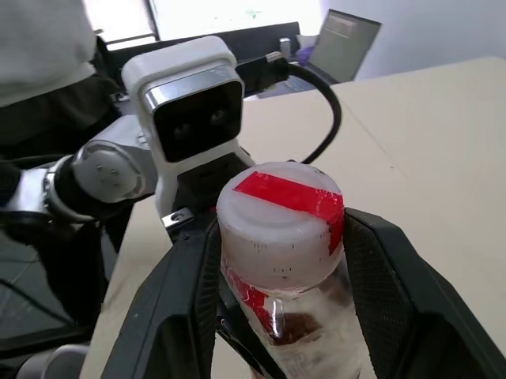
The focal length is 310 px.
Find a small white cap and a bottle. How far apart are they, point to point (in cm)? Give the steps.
Small white cap: pixel (277, 245), depth: about 8.4 cm
Bottle: pixel (280, 209), depth: about 9.1 cm
Difference in the image plane: about 0.9 cm
Depth difference = 9.1 - 8.4 = 0.7 cm
Total distance = sqrt(difference in the image plane^2 + depth difference^2) = sqrt(0.9^2 + 0.7^2) = 1.1 cm
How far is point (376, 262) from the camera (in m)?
0.072
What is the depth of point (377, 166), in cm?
44.1
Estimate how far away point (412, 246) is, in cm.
7.1
